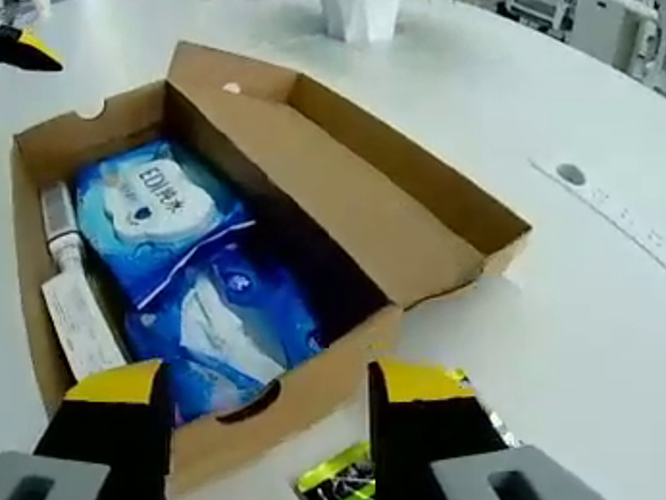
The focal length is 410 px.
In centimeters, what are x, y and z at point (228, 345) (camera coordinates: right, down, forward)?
(-5.3, 5.1, 20.3)

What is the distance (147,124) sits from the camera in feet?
1.101

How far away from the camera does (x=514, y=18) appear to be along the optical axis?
106.70 inches

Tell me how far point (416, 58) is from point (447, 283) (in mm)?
514

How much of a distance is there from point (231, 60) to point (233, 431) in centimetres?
34.0

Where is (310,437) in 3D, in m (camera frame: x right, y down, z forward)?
(-0.009, 0.110, 0.219)

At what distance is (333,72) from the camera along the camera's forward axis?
55.5 centimetres

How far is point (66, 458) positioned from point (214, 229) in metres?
0.195

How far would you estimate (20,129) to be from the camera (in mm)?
422

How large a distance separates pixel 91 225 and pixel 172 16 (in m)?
0.750

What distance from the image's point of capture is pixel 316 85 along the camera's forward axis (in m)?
0.406

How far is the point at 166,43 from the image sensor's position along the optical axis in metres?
0.644

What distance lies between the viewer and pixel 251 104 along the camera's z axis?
1.219ft

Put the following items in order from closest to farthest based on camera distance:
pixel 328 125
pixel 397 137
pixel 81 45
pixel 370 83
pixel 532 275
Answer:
pixel 532 275 → pixel 397 137 → pixel 328 125 → pixel 370 83 → pixel 81 45

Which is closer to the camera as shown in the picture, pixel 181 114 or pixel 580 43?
pixel 181 114

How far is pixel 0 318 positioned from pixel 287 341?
23.5 centimetres

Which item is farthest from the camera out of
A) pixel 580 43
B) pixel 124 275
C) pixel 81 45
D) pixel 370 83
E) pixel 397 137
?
pixel 580 43

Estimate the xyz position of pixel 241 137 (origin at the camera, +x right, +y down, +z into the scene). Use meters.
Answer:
(-0.063, -0.079, 0.271)

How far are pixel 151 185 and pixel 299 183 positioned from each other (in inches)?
5.22

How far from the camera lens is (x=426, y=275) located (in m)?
0.219

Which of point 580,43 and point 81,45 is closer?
point 81,45

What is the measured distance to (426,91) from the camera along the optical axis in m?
0.525

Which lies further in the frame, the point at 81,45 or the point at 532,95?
the point at 81,45
